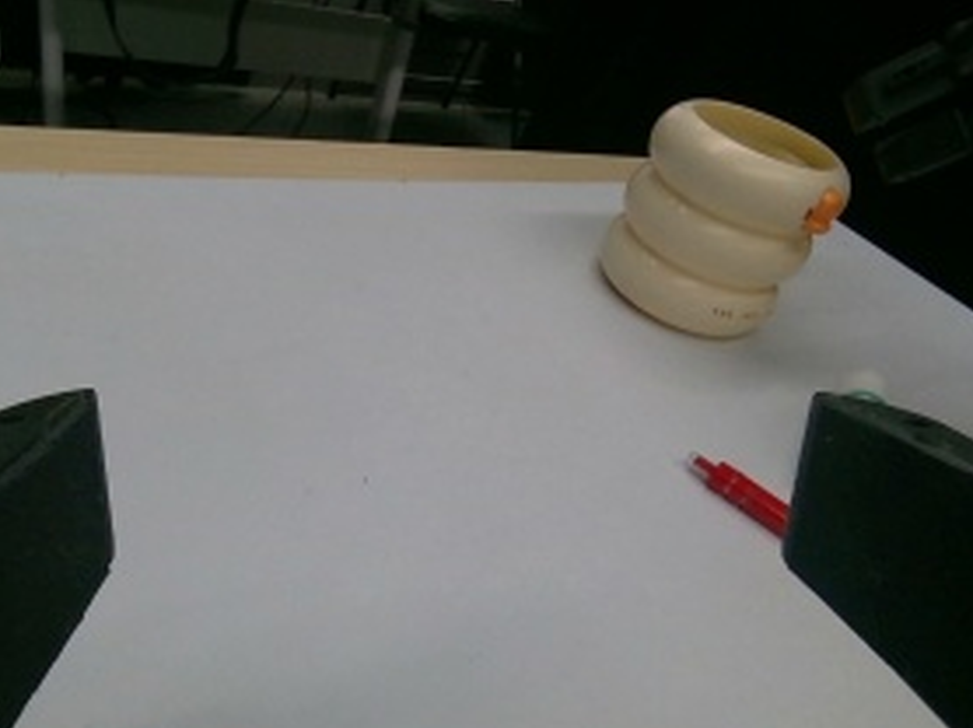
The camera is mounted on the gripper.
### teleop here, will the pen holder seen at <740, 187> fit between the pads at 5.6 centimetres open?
no

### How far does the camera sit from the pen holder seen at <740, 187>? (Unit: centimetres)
Its depth is about 36.1 centimetres.

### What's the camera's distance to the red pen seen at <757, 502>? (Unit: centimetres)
The red pen seen at <757, 502> sits about 31.0 centimetres away.

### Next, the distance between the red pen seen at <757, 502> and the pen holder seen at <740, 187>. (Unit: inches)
roughly 6.1 inches

